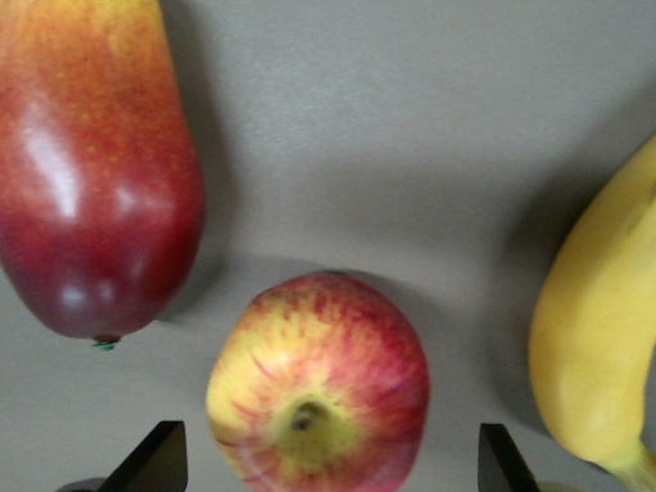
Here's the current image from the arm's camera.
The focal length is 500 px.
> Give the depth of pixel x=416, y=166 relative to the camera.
7.3in
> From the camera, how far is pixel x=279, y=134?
7.5in
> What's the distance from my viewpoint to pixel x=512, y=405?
7.9in
